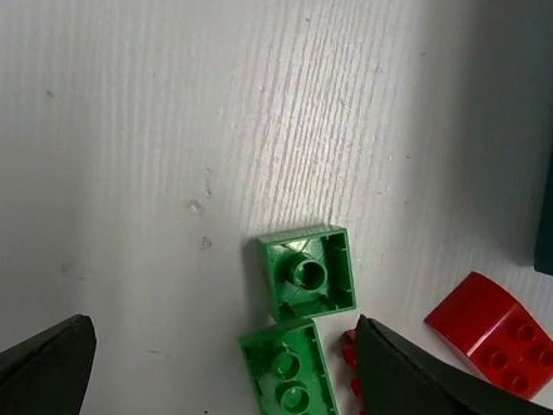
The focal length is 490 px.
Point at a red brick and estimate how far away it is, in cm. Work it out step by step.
Pixel: (494, 332)
Endpoints: (451, 292), (546, 384)
Size in the image = sqrt((546 - 451)^2 + (384 - 292)^2) = 132 px
Real size ≈ 5.6 cm
Depth = focal length * real size / size in the image = 490 * 5.6 / 132 = 20.8 cm
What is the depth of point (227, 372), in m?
0.210
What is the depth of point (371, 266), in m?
0.210
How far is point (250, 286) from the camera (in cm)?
20.5
